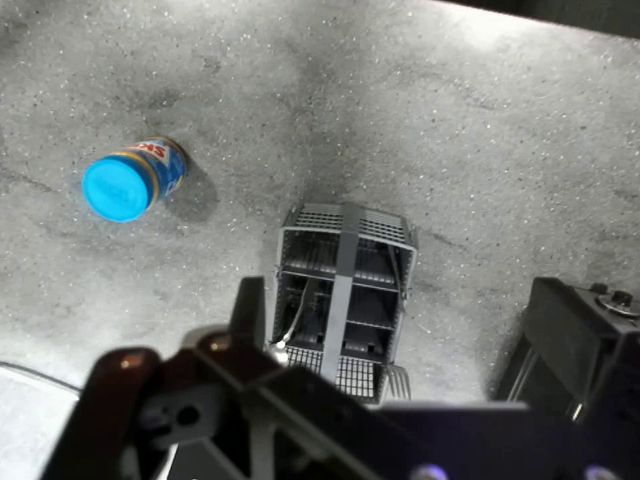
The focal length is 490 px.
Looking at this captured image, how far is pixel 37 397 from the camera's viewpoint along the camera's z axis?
2.705ft

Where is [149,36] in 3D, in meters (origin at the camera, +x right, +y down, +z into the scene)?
(-0.208, -0.248, 0.590)

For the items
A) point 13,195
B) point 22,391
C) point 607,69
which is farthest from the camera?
point 22,391

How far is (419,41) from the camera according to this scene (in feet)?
1.857

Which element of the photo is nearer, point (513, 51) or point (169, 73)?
point (513, 51)

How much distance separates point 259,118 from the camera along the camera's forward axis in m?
0.614

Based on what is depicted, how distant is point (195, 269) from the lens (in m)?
0.703

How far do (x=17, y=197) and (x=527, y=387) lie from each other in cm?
75.2

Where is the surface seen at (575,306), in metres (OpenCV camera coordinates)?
(0.070, 0.018, 0.137)

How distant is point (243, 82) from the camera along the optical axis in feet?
1.966

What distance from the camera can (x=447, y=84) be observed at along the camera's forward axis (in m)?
0.580

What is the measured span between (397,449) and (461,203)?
588mm

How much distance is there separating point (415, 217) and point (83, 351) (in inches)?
22.20

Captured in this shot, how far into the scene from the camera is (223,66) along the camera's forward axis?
0.595 metres

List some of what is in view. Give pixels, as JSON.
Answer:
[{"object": "fork", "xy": [399, 380]}]

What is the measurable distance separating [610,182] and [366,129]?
0.302m

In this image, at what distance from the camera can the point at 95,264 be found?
0.715m

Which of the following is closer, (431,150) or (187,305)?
(431,150)
